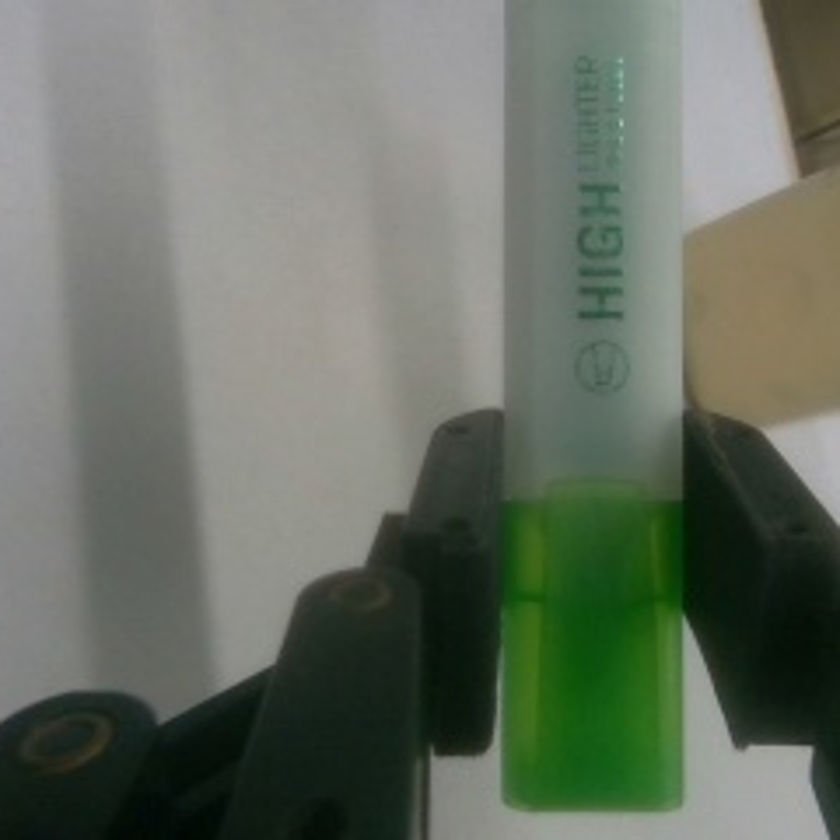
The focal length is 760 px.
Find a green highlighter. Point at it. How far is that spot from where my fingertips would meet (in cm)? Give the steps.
Where the fingertips would meet: pixel (583, 464), depth ≈ 11.2 cm
Green highlighter: pixel (593, 376), depth ≈ 8.2 cm
Forward = object depth − fingertip depth = 8.2 − 11.2 = -3.0 cm
Right of the fingertips ≈ -0.1 cm
Down from the fingertips ≈ -1.1 cm
Straight-line distance = √(forward² + right² + down²) = √((-3.0)² + (-0.1)² + (-1.1)²) = 3.2 cm
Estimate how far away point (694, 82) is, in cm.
39.9
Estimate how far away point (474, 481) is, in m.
0.078
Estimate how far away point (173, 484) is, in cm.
14.2
